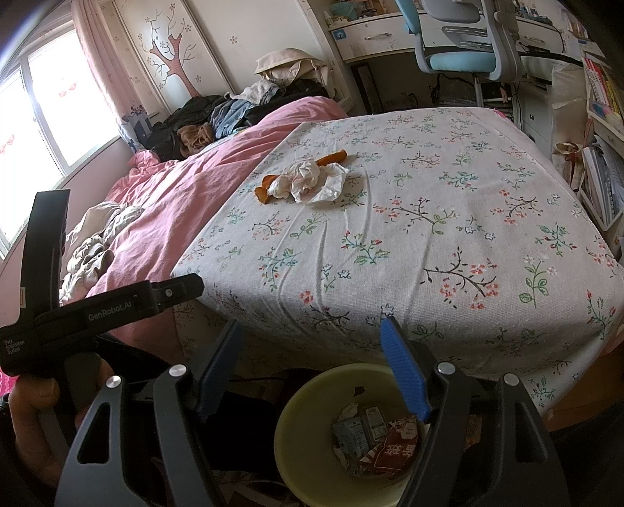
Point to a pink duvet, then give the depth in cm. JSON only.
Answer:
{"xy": [187, 183], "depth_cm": 44.2}

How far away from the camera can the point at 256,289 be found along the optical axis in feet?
0.697

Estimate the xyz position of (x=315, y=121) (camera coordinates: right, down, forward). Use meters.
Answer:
(0.011, -0.399, 0.598)

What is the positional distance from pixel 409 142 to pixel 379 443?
1.724ft

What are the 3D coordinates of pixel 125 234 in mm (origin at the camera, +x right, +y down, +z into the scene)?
(-434, -65, 433)

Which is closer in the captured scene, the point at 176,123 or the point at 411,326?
the point at 411,326

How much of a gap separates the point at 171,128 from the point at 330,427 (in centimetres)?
159.6

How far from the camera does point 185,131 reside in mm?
1039

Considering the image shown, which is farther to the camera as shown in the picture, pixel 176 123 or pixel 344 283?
pixel 176 123

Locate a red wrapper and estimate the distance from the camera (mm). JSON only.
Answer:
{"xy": [390, 448], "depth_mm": 324}

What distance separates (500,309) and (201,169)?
2.117ft

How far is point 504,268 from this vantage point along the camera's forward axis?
127 mm

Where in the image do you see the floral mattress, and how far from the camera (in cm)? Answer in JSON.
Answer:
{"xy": [410, 233], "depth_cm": 18.9}

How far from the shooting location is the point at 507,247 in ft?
0.449

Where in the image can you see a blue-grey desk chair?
(463, 39)

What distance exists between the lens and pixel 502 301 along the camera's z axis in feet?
0.376

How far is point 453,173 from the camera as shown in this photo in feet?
0.747

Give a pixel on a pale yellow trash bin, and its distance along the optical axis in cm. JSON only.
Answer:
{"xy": [296, 413], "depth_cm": 29.3}

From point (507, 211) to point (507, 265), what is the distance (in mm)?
69

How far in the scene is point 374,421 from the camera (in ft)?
1.245

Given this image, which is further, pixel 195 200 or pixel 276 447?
pixel 195 200

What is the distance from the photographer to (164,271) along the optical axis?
12.22 inches
